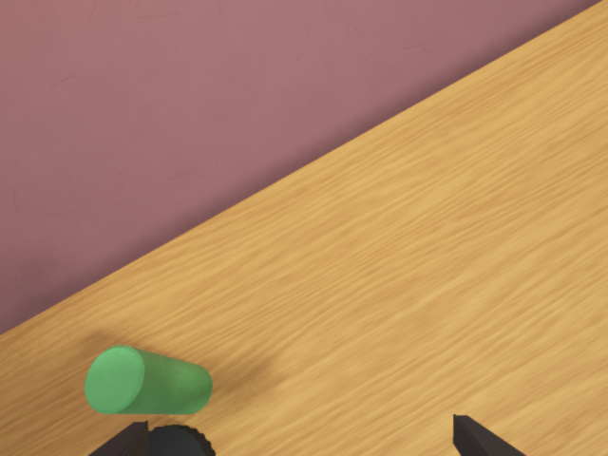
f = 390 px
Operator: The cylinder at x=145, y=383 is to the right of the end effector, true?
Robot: No.
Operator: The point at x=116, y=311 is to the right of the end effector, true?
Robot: No.
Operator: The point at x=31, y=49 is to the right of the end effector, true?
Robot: No.
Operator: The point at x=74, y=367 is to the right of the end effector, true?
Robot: No.
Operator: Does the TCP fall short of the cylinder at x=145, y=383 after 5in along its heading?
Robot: No.
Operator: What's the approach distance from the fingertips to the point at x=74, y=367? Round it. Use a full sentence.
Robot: Moving straight along its axis, the tool tip reaches the level of the point at x=74, y=367 after 13cm.
